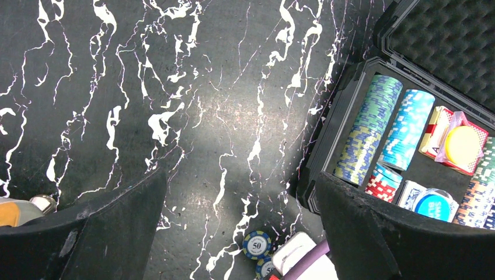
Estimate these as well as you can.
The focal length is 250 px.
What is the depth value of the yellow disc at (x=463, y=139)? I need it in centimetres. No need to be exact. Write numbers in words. thirty-one centimetres
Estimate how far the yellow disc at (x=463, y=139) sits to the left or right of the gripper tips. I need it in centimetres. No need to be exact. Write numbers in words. twenty-eight centimetres to the right
